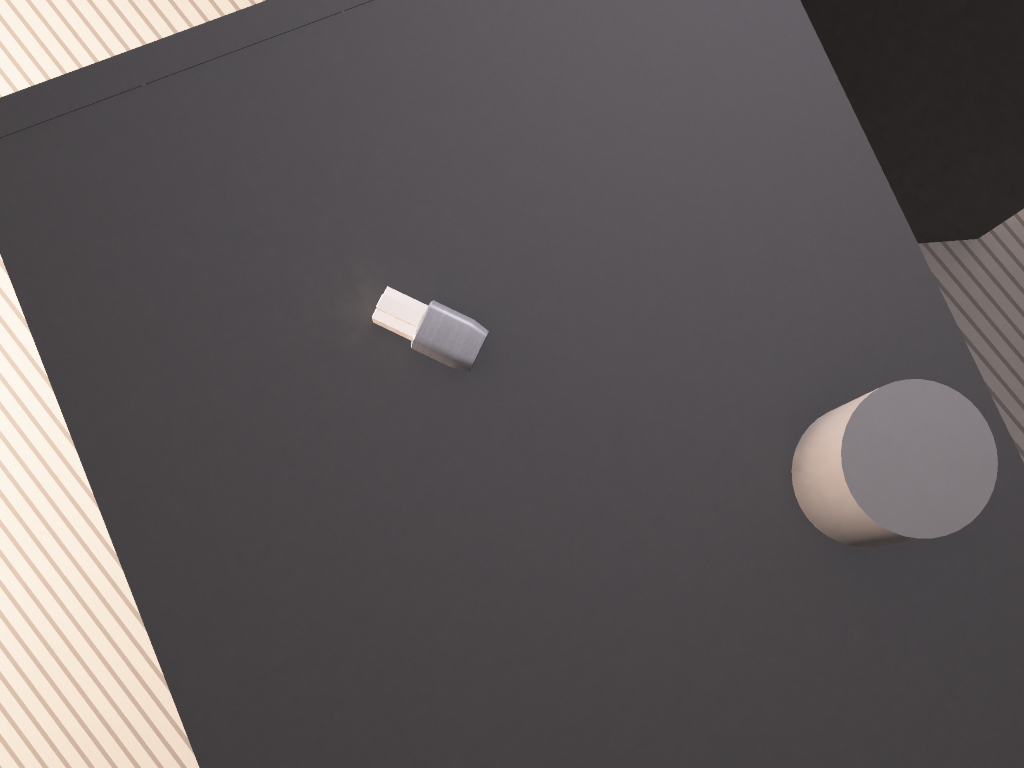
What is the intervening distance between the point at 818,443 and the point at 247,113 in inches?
8.56

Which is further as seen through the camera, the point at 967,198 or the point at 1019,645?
the point at 967,198

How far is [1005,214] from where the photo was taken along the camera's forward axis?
1.037 metres

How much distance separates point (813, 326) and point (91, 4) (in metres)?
0.830

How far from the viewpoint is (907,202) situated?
97.5 cm

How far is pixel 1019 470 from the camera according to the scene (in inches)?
17.72

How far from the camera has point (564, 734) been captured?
0.425 metres

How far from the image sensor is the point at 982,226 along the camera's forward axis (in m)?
1.068

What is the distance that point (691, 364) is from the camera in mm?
448

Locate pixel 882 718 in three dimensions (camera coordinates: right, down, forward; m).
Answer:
(0.120, 0.108, 0.433)

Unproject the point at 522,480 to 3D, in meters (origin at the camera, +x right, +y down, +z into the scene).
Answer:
(0.003, 0.031, 0.438)

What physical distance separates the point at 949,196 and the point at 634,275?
59.5 centimetres

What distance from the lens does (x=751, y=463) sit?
17.48 inches

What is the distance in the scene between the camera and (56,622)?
1009mm

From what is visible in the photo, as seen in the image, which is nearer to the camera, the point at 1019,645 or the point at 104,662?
the point at 1019,645

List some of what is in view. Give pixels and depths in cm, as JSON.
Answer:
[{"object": "cylinder", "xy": [896, 465], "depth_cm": 39.3}]

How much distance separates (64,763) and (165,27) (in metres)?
0.582
